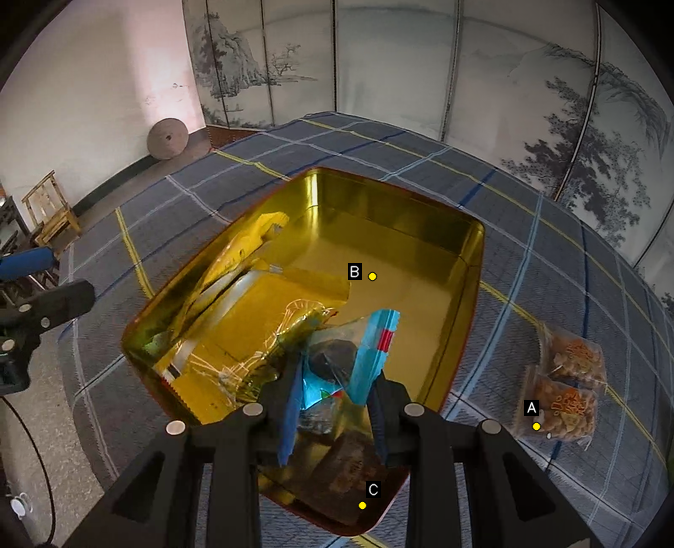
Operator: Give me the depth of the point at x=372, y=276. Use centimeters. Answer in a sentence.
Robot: The distance between the lens and the point at x=372, y=276 is 21.4 centimeters.
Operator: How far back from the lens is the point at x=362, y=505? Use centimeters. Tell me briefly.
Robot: The depth at the point at x=362, y=505 is 9.3 centimeters.
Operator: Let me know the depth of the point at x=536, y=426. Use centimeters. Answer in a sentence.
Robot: In camera coordinates, the point at x=536, y=426 has a depth of 12.2 centimeters.
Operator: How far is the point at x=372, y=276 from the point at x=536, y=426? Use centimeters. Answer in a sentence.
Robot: The point at x=372, y=276 and the point at x=536, y=426 sit about 18.1 centimeters from each other.
